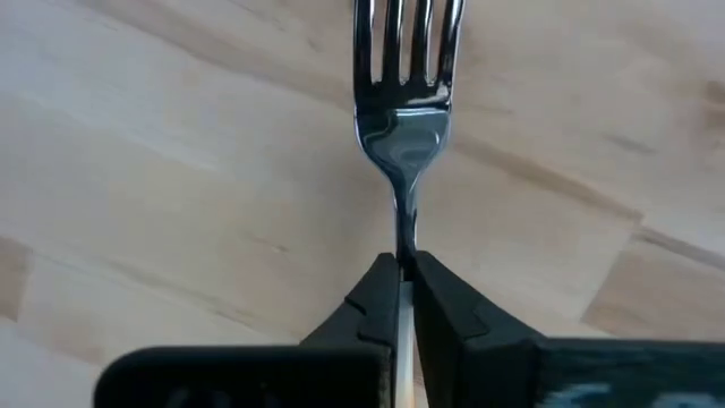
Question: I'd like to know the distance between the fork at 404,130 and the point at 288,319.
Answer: 8.2 centimeters.

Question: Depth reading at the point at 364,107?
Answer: 10.1 centimeters.

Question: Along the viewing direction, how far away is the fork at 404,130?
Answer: 10.1 centimeters.

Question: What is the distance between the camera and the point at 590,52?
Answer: 11.4 centimeters.

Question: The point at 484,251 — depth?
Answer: 12.9 centimeters.

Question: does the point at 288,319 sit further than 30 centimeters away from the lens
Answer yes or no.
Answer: No.

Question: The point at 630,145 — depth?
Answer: 12.1 centimeters.

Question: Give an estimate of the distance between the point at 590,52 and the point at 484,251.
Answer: 7.2 centimeters.

